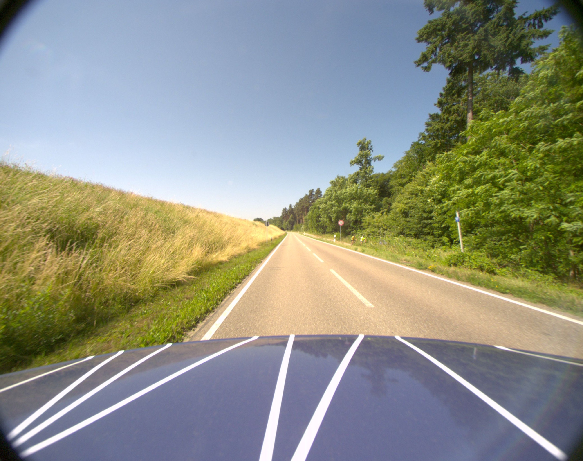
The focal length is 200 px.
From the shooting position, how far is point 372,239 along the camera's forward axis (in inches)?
1166

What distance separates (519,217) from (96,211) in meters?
14.1

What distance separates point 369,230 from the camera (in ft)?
107

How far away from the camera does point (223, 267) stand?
31.4 feet

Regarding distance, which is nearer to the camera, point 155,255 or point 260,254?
point 155,255

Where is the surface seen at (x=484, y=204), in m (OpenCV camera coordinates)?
(8.55, -1.27, 9.15)

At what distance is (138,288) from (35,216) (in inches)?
143

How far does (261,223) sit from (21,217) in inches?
2216

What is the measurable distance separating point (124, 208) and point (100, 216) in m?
3.19

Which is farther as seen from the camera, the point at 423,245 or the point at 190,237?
the point at 423,245

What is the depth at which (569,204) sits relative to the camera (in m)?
6.14

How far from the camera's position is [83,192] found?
361 inches

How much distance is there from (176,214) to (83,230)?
7890 mm

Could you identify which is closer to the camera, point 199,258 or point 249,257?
point 199,258

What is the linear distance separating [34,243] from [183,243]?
537 centimetres

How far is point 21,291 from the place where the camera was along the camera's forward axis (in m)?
3.47

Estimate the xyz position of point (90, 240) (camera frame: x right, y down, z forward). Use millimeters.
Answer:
(-6270, 256, 6356)

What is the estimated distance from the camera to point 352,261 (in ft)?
34.3

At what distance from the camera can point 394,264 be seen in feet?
30.3

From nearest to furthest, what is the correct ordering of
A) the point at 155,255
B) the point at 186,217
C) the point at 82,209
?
the point at 155,255 → the point at 82,209 → the point at 186,217

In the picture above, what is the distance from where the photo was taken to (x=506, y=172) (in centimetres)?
820

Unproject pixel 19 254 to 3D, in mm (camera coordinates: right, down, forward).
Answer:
(-5801, 458, 4339)

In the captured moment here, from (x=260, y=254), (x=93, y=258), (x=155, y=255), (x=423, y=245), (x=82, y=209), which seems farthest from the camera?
(x=423, y=245)
